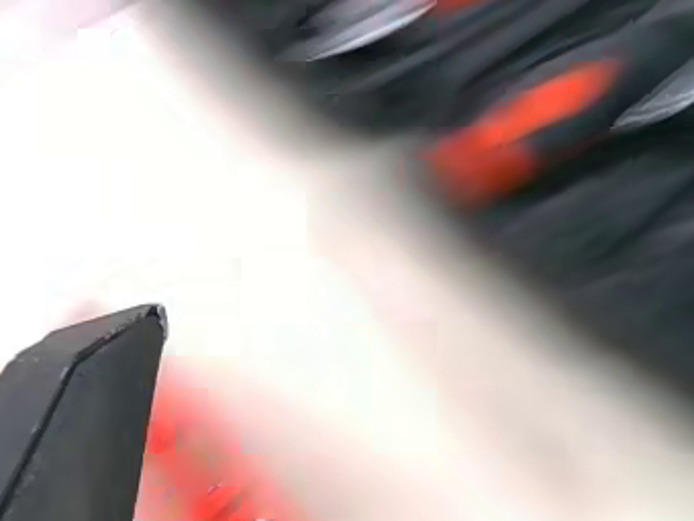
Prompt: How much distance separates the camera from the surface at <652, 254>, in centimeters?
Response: About 20.3cm.

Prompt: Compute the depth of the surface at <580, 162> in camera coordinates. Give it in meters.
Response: About 0.226m.

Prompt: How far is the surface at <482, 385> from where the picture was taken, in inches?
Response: About 8.0in.

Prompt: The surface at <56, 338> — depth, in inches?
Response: About 3.4in.

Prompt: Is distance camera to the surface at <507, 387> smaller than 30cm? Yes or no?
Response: Yes.

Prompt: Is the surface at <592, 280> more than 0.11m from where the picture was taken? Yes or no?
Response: Yes.

